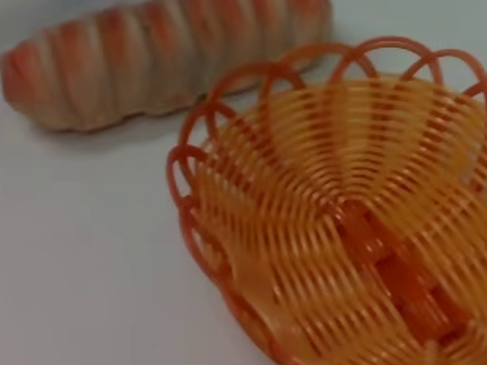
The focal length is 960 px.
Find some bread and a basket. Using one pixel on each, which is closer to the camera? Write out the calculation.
Bread: at (159, 53), depth ~ 40.5 cm
Basket: at (406, 257), depth ~ 32.1 cm
Depths: 32.1 < 40.5
Closer: basket
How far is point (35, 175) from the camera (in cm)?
38.8
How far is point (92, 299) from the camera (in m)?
0.33
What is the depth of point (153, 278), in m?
0.33
